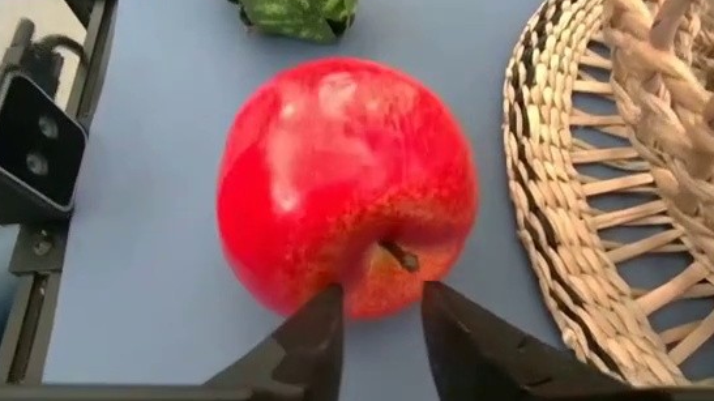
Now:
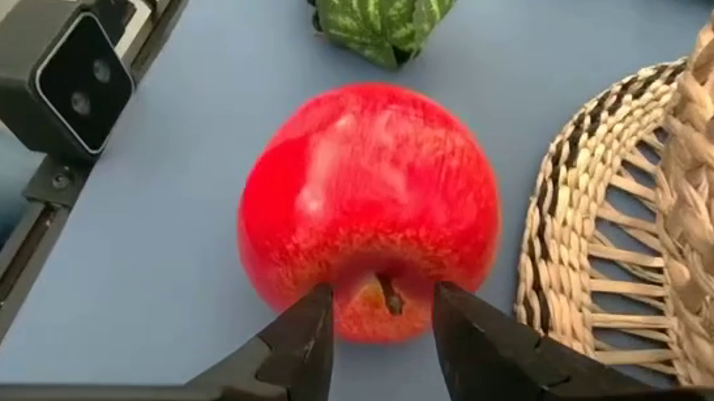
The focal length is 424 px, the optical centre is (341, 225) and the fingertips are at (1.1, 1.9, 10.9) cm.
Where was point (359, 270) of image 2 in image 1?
[362, 248]
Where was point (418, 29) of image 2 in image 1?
out of view
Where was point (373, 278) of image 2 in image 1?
[379, 248]
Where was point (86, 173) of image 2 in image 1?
[65, 231]
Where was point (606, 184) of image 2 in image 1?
[570, 92]
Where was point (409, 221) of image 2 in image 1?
[388, 181]
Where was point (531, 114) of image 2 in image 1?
[475, 48]
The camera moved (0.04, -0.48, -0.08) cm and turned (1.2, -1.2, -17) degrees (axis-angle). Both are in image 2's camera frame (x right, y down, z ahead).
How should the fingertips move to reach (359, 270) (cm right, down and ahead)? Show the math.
In image 1: (362, 248)
Lens distortion: small
With the camera's turn undone = (362, 248) rotated by (-1.2, 1.2, 17) degrees = (362, 263)
Shift in y = 263 − 270 = -7 px, too small to triangulate
Estimated depth ≈ 11.2 cm
Right of the camera = (x − centre x) × depth / focal length = (359 − 341) × 11.2 / 424 = 0.5 cm
Down from the camera = (y − centre y) × depth / focal length = (270 − 225) × 11.2 / 424 = 1.2 cm
From the fingertips = (right, down, depth) − fingertips = (0.5, 1.2, 11.2) − (1.1, 1.9, 10.9) = (-0.6, -0.7, 0.3) cm
Would closing now pinch that exact spot? yes
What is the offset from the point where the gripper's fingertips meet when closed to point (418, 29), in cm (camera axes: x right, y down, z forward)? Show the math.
In image 1: out of view, so can't triangulate
Estimated depth ≈ 18.8 cm
Right of the camera = (x − centre x) × depth / focal length = (418 − 341) × 18.8 / 424 = 3.4 cm
Down from the camera = (y − centre y) × depth / focal length = (29 − 225) × 18.8 / 424 = -8.7 cm
From the fingertips = (right, down, depth) − fingertips = (3.4, -8.7, 18.8) − (1.1, 1.9, 10.9) = (2.3, -10.6, 7.9) cm
Would closing now pinch that exact spot? no
